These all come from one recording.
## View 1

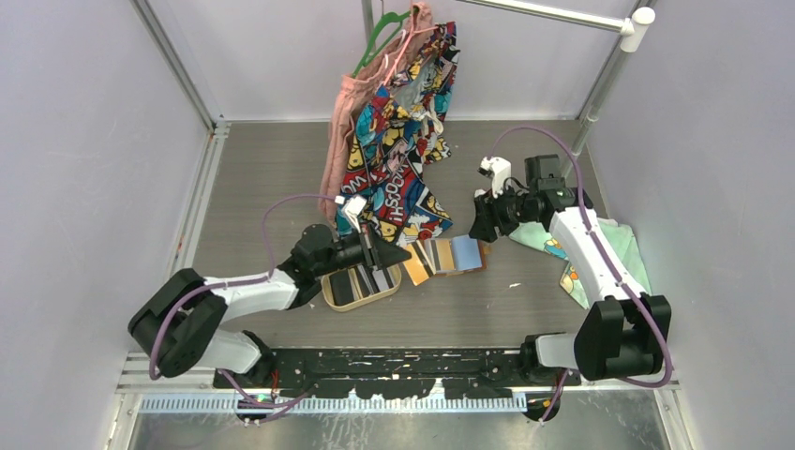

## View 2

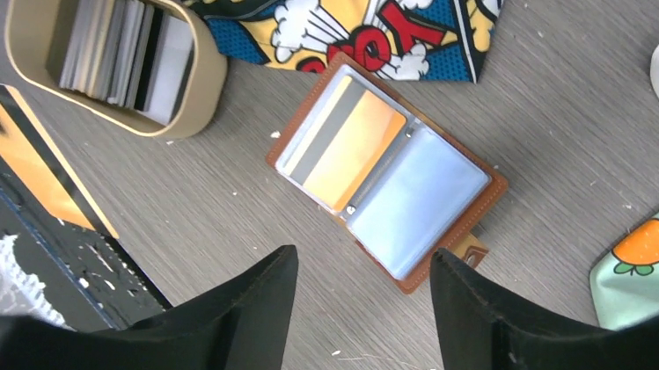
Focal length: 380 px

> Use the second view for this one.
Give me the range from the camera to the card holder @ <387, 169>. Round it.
0.27 metres.
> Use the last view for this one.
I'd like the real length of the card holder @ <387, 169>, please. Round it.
0.15 metres.
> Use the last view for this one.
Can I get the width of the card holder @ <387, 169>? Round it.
0.10 metres.
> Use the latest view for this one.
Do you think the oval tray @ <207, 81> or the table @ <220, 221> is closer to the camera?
The oval tray.
